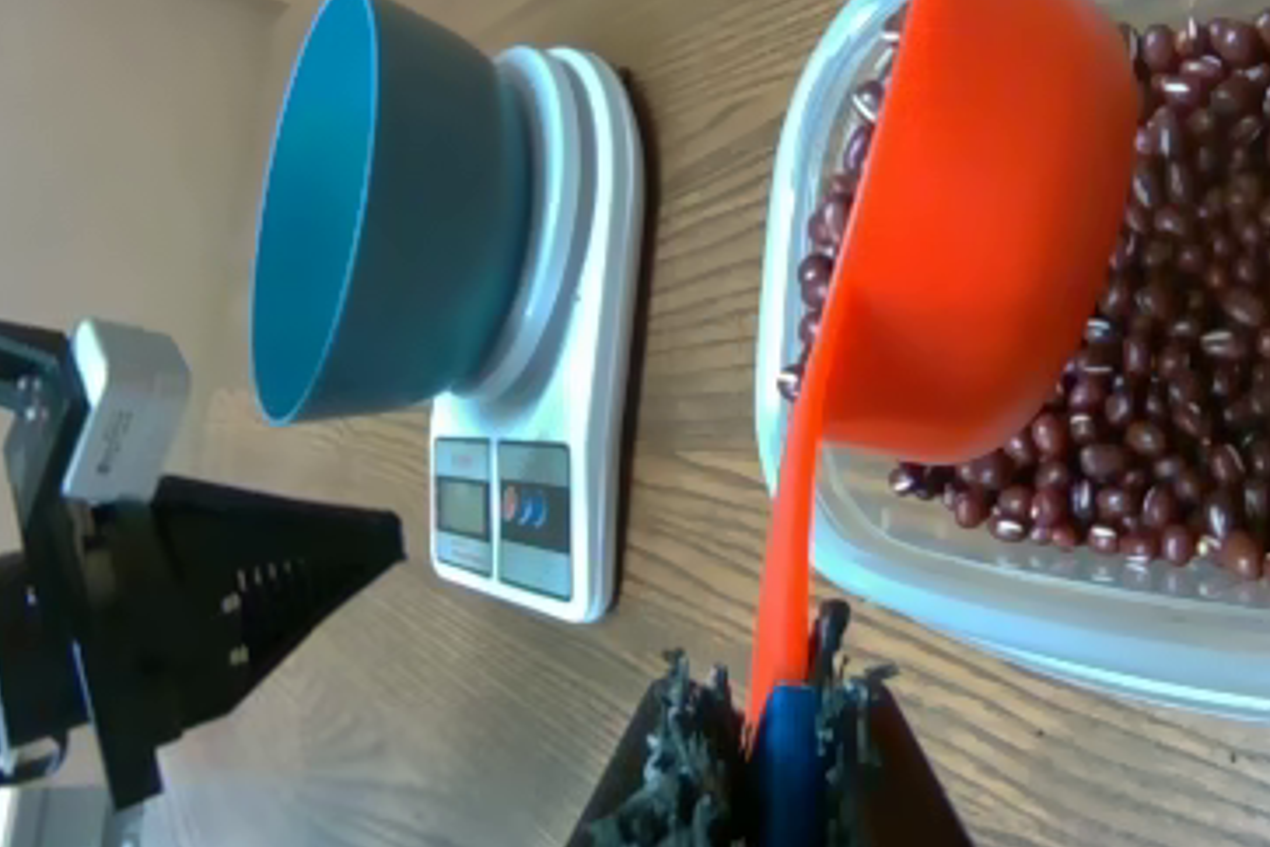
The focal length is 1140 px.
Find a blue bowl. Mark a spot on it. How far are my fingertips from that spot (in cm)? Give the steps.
Where the fingertips would meet: at (802, 741), depth ~ 9.5 cm
Blue bowl: at (390, 239), depth ~ 36.2 cm
Ahead = object depth - fingertip depth = 36.2 - 9.5 = 26.7 cm
Right of the fingertips ~ -13.2 cm
Down from the fingertips ~ -6.2 cm
Distance = sqrt(ahead**2 + right**2 + down**2) = sqrt(26.7**2 + (-13.2)**2 + (-6.2)**2) = 30.4 cm
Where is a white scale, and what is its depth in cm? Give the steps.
Location: (523, 505)
Edge pixels: (515, 602), (557, 51)
Span in the image = sqrt((557 - 515)**2 + (602 - 51)**2) = 553 px
True span ~ 20.9 cm
Distance = focal length * true span / span in the image = 1140 * 20.9 / 553 = 43.1 cm
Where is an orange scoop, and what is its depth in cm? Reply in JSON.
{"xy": [991, 208], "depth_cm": 13.1}
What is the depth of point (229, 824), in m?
0.78
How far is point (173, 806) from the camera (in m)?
0.94
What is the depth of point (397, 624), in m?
0.57
